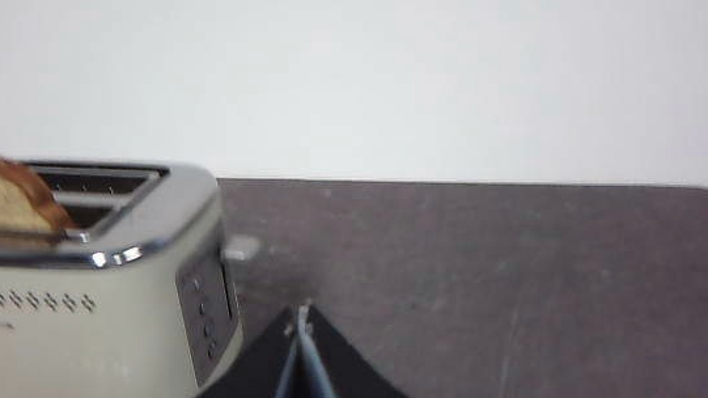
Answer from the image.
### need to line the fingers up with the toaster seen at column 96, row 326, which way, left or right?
left

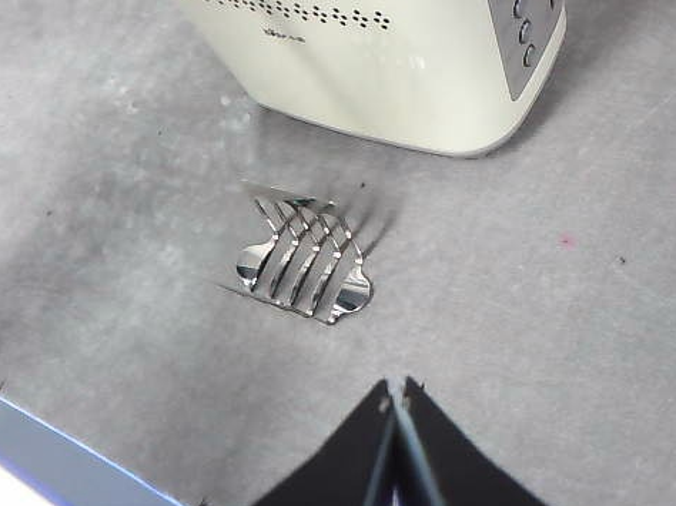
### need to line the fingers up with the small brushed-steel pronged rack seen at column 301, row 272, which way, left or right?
left

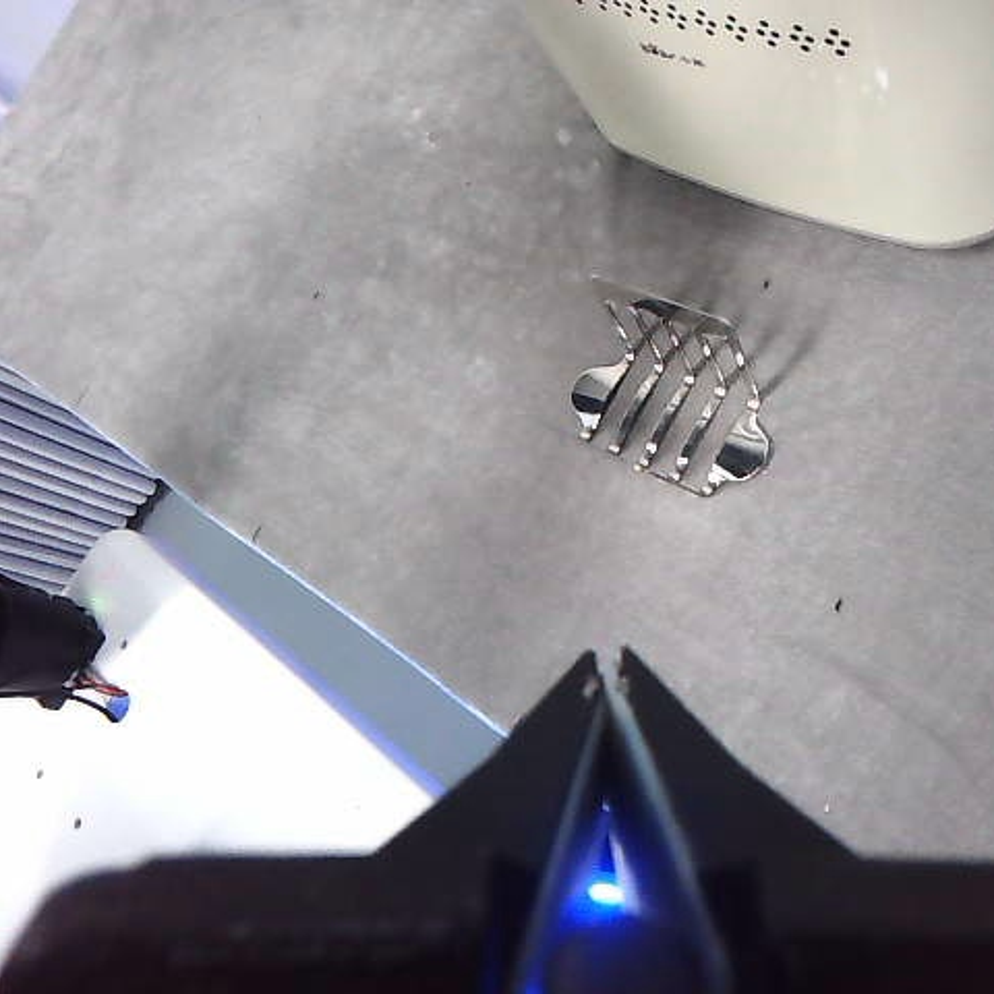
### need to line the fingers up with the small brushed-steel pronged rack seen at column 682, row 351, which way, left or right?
right

